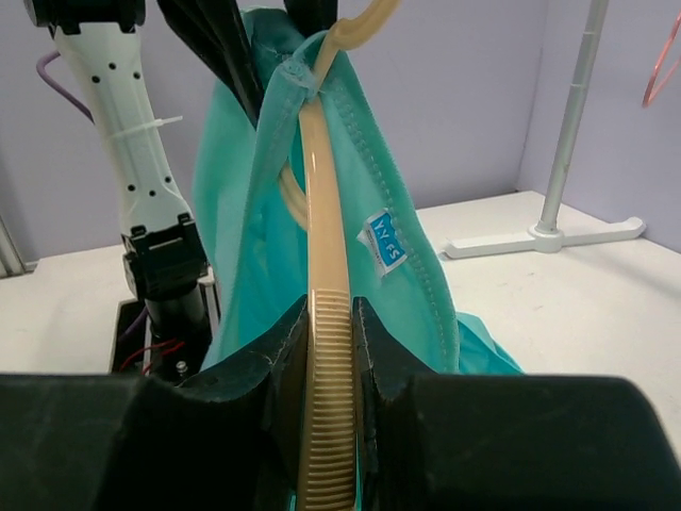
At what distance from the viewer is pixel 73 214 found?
698 millimetres

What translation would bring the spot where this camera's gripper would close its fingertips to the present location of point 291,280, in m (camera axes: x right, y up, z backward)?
(-0.020, 0.007, -0.032)

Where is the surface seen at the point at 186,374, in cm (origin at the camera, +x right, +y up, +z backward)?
(-17.6, -13.1, -44.7)

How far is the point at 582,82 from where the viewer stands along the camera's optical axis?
57.4 centimetres

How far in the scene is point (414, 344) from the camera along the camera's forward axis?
0.614 ft

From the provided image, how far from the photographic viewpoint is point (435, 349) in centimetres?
18.8

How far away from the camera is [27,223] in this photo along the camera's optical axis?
67.8cm

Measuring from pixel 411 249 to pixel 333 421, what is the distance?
9.4cm

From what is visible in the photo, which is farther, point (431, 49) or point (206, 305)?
point (431, 49)

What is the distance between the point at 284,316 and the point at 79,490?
92 millimetres

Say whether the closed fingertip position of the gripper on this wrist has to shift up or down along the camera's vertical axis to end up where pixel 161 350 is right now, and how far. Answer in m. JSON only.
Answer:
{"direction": "down", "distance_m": 0.094}

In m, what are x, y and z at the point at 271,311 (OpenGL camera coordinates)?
(-0.034, -0.026, -0.182)

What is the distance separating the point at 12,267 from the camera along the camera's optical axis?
65.9 centimetres

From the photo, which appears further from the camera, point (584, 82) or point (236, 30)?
point (584, 82)

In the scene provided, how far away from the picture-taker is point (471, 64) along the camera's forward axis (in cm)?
81.3

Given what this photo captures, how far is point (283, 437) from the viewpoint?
0.08 metres

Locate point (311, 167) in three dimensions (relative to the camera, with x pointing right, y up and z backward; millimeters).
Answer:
(-14, 30, -149)

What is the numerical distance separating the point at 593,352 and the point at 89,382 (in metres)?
0.54

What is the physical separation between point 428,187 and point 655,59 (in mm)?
436

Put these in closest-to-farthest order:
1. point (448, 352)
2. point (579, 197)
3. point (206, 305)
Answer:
point (448, 352)
point (206, 305)
point (579, 197)

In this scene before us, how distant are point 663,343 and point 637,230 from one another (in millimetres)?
306

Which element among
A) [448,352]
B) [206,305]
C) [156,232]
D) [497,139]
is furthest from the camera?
[497,139]

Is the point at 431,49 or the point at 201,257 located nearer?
the point at 201,257

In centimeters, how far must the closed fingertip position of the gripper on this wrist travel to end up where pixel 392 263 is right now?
4.3

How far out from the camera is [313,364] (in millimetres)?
112

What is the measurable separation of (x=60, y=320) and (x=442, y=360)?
563 mm

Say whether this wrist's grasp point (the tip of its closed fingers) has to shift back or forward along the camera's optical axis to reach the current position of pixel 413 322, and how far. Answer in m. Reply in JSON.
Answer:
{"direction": "forward", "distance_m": 0.039}
